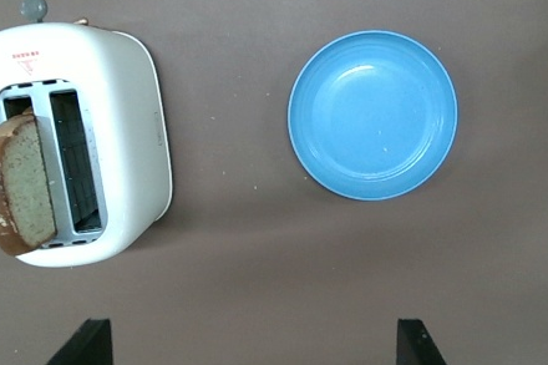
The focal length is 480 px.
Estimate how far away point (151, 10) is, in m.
0.569
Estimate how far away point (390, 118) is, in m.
0.582
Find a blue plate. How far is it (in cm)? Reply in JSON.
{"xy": [373, 106], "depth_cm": 58.0}
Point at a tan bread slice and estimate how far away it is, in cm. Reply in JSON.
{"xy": [6, 160], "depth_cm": 37.0}
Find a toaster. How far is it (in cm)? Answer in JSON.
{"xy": [87, 79], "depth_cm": 42.1}
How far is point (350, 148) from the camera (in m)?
0.586
